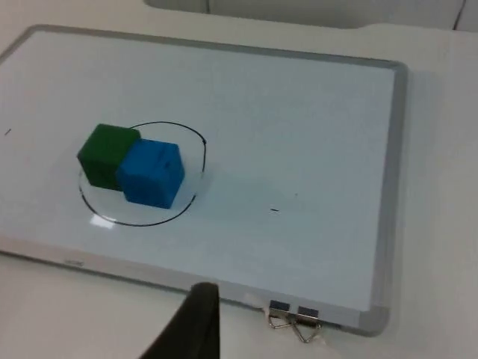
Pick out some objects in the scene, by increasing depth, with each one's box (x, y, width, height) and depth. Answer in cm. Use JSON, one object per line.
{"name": "blue cube", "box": [116, 139, 68, 70], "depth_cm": 45.0}
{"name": "green cube", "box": [77, 124, 63, 67], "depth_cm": 47.0}
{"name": "whiteboard", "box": [0, 26, 406, 305], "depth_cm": 49.0}

